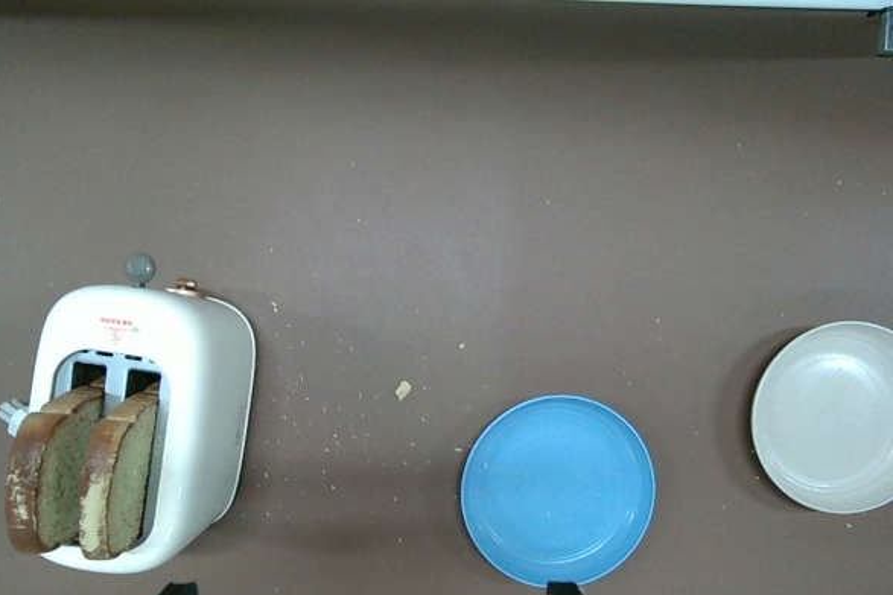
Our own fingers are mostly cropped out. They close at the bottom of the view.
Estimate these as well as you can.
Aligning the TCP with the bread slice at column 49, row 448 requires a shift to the left.
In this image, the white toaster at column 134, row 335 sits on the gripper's left.
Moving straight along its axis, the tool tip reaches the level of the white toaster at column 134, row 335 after 28.0 centimetres.
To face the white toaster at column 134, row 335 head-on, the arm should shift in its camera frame up.
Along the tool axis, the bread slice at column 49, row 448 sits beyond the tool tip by 21.8 centimetres.
